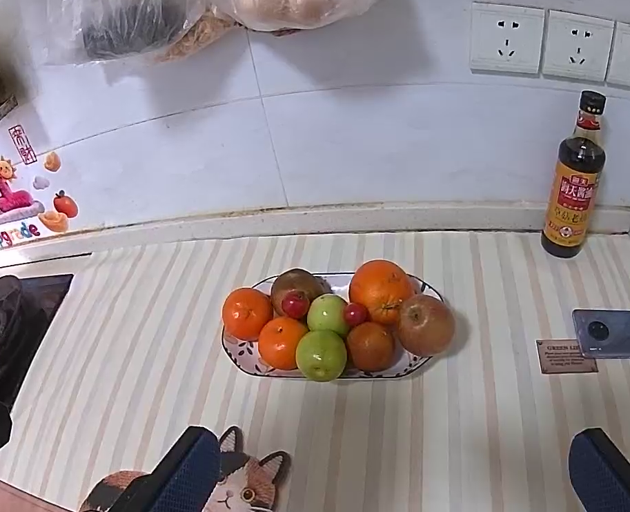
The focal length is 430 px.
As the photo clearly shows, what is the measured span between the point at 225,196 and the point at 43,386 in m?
0.426

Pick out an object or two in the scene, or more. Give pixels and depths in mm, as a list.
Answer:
- sauce bottle (576,179): 457 mm
- phone (628,332): 424 mm
- brownish apple (426,326): 406 mm
- orange (383,291): 461 mm

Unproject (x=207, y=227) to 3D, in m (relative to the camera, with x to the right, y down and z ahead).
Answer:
(-0.180, -0.050, 0.698)

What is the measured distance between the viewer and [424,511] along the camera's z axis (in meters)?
0.346

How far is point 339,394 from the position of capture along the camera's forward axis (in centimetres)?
46.2

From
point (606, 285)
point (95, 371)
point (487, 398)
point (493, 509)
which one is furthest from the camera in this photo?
point (95, 371)

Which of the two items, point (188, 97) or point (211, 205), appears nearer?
point (188, 97)

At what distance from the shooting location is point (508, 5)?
0.391 m

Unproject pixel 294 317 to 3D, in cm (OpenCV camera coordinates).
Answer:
(-2.4, 7.0, 49.0)

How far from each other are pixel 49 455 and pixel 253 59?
23.23 inches

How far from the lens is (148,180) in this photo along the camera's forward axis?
0.661 m

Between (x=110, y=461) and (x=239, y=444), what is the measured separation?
0.184m

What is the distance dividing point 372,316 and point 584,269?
326 mm

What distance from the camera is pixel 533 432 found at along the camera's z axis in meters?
0.376

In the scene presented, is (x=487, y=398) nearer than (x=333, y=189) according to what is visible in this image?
Yes

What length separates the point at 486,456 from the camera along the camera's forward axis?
1.219 feet

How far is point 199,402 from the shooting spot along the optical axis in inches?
19.28

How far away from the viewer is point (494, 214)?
1.945ft
